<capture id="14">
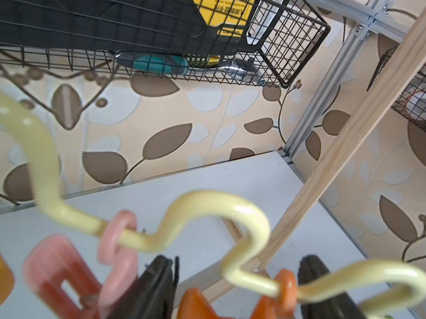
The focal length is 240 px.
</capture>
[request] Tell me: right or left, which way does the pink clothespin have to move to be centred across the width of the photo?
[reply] right
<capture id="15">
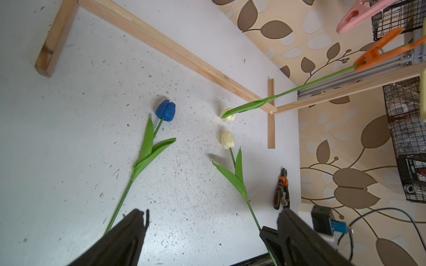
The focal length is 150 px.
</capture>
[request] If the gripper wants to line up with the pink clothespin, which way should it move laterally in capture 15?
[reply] right
